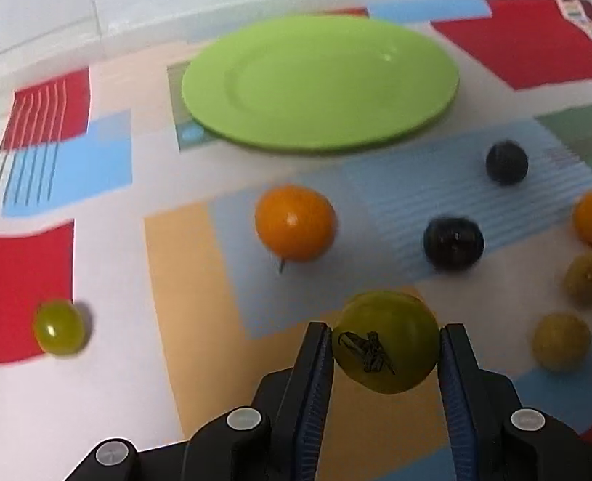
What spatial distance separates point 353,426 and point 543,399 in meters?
0.085

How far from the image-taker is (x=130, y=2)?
0.366 metres

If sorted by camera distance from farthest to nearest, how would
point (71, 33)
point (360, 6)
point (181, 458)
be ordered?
1. point (360, 6)
2. point (71, 33)
3. point (181, 458)

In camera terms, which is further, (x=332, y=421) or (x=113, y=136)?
(x=113, y=136)

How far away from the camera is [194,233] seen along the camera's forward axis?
0.250 meters

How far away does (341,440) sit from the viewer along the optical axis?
168 millimetres

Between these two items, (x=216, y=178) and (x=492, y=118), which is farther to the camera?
(x=492, y=118)

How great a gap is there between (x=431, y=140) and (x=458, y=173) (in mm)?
36

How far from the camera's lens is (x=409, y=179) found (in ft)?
0.868

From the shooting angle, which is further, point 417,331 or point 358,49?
point 358,49

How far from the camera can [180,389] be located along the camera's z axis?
0.189m

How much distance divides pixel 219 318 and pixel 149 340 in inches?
1.45

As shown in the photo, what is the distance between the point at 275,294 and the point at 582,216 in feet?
0.565

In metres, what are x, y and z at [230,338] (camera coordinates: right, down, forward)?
(-0.031, 0.046, 0.204)

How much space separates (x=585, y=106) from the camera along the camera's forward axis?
314mm

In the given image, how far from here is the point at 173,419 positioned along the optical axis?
0.590ft

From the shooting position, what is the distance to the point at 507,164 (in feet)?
0.802

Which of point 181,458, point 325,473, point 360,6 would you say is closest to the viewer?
point 181,458

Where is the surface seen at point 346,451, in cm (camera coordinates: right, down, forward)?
(1.7, 8.5, 16.5)

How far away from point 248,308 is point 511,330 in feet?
0.418

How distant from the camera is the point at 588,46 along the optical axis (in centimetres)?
40.0

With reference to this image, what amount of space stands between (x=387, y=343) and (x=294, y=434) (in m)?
0.037

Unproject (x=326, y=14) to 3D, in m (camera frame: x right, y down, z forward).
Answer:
(0.023, -0.230, 0.415)
